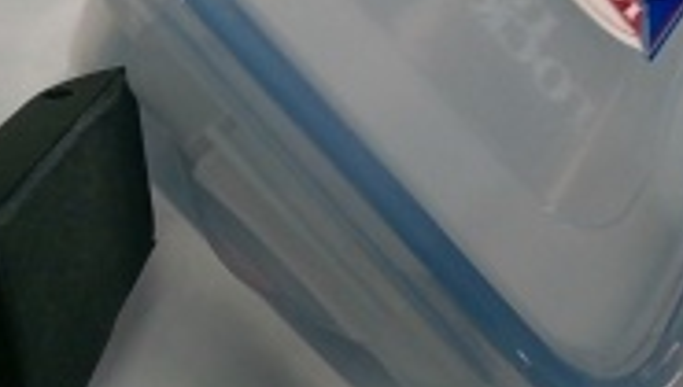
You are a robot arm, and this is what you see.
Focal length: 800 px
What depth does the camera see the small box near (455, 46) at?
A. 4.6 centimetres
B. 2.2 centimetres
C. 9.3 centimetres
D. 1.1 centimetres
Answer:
C
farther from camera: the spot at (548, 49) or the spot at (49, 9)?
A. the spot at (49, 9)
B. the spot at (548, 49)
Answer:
A
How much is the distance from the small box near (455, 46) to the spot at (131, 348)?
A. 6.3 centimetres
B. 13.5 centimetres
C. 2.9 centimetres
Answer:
A
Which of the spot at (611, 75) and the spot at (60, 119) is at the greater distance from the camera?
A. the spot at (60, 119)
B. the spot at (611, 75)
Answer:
B
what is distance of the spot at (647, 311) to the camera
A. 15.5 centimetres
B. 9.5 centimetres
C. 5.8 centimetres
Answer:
B
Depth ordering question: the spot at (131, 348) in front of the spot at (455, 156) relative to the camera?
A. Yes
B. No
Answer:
B
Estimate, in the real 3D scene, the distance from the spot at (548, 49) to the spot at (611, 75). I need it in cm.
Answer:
1.0 centimetres.
